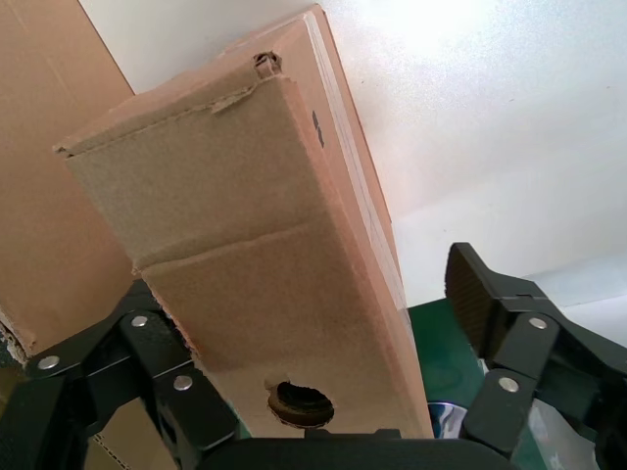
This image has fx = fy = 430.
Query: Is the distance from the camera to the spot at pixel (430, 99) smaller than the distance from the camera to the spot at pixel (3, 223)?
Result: nope
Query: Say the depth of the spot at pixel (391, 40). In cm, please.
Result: about 25.7 centimeters
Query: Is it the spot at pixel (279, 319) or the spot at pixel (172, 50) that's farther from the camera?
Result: the spot at pixel (172, 50)
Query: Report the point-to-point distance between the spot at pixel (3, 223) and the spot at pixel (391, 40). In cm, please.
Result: about 22.6 centimeters
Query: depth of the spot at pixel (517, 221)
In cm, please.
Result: about 33.0 centimeters
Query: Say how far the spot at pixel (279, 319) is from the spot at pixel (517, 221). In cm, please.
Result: about 27.8 centimeters
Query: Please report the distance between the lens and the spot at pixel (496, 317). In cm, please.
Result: about 12.8 centimeters
